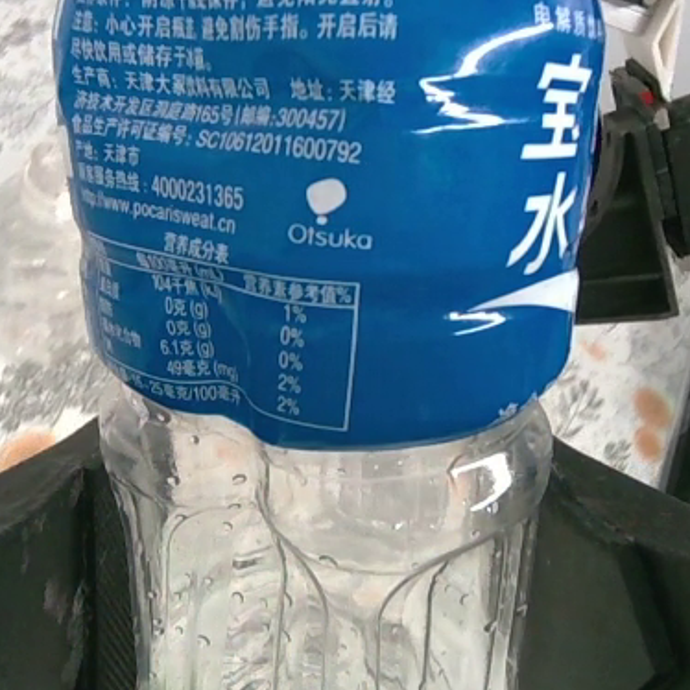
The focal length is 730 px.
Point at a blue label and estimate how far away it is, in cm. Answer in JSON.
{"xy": [331, 144], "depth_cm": 6.5}
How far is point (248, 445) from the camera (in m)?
0.085
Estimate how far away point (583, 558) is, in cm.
7.8
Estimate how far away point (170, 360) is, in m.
0.078
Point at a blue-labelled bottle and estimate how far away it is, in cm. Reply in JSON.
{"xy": [331, 71], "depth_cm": 6.3}
